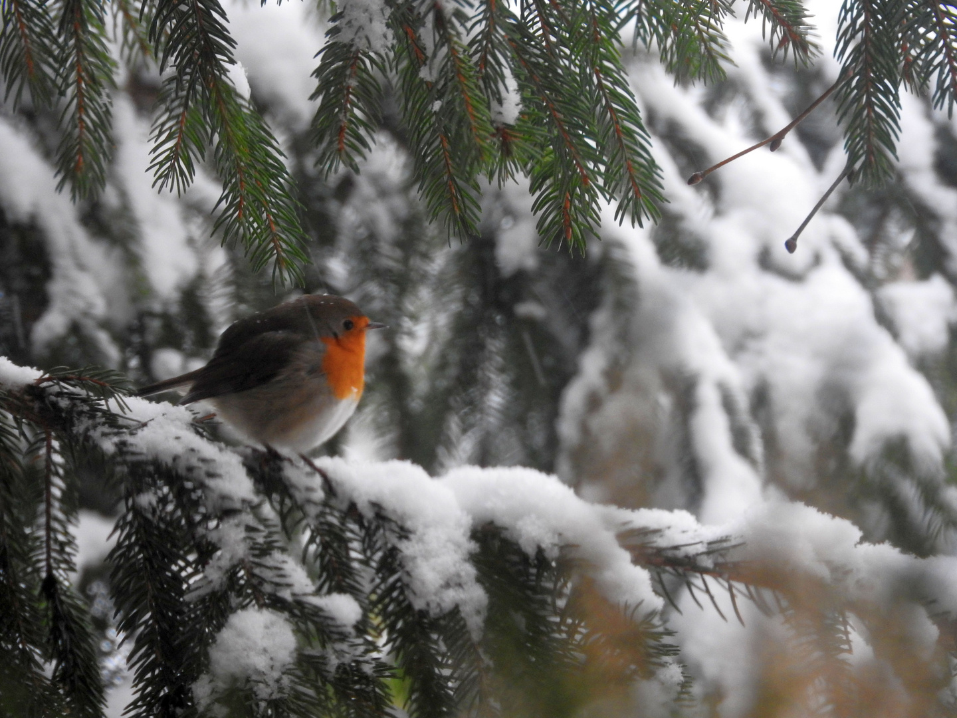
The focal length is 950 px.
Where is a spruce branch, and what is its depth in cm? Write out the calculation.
Position in the image: (567, 139)
Edges: (522, 24), (578, 250)
Size in pixels = √((578 − 522)² + (250 − 24)²) = 233 px
True size ≈ 12.4 cm
Distance = focal length × true size / size in pixels = 950 × 12.4 / 233 = 50.6 cm
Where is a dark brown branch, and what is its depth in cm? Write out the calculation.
Position in the image: (769, 139)
Edges: (690, 184), (839, 80)
Size in pixels = √((839 − 690)² + (184 − 80)²) = 182 px
True size ≈ 9.2 cm
Distance = focal length × true size / size in pixels = 950 × 9.2 / 182 = 48.0 cm
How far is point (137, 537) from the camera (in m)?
0.510
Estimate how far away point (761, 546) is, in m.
0.523
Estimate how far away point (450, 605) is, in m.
0.513
